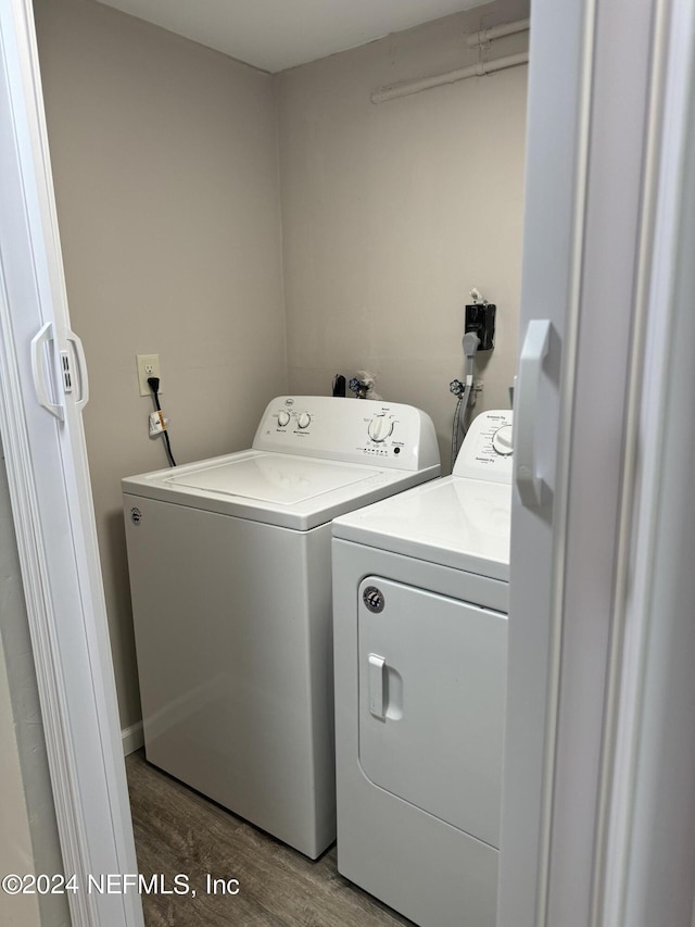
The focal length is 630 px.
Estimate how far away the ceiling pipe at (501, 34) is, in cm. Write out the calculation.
Endpoints: (467, 43), (529, 22)
Actual size ≈ 17.9 cm
Size in the image = √((529 − 467)² + (43 − 22)²) = 65 px
Depth = focal length × actual size / size in the image = 630 × 17.9 / 65 = 173.5 cm
